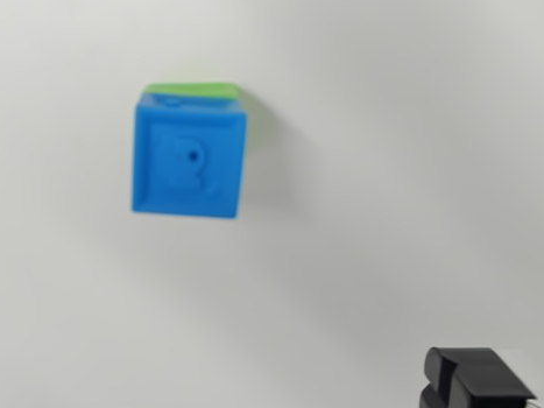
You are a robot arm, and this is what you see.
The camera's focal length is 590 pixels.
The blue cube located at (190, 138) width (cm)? 5.2 cm
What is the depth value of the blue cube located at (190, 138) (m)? 0.285 m
